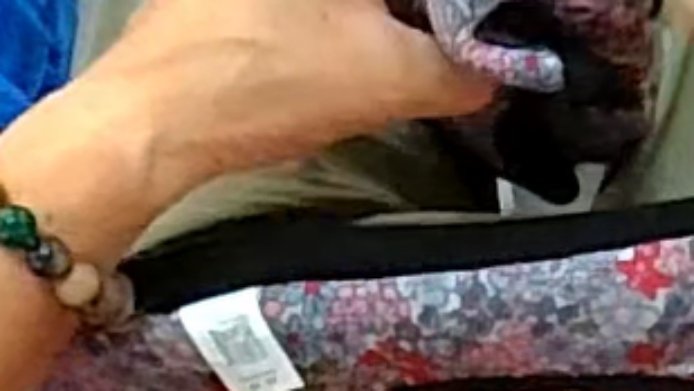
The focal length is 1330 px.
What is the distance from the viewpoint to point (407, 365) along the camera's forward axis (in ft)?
1.20

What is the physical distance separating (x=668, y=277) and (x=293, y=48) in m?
0.12

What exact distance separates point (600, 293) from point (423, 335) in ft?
0.16

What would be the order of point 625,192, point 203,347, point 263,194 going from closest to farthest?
1. point 203,347
2. point 263,194
3. point 625,192

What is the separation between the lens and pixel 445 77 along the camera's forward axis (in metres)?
0.33

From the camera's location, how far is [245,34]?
311mm

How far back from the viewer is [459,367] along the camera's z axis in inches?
14.49

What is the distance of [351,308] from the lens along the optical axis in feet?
1.15

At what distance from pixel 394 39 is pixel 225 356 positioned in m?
0.10

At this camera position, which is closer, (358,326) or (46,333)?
(46,333)

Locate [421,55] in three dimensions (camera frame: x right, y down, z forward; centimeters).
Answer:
(1.8, -3.4, 32.3)

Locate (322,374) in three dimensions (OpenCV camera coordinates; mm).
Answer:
(-7, 49, 364)

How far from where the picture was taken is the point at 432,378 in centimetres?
37.0

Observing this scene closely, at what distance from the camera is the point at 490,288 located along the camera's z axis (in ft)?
1.16

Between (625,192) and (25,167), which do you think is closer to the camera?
(25,167)

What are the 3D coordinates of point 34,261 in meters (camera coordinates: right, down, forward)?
(-0.069, 0.015, 0.304)

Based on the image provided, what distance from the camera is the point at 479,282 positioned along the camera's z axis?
0.35 metres

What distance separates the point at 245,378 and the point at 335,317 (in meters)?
0.03

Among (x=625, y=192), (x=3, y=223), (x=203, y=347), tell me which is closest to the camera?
(x=3, y=223)

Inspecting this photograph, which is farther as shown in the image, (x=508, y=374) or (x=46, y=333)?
(x=508, y=374)

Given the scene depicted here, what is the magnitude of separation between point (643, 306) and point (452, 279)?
0.177 feet

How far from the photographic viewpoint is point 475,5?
301 millimetres
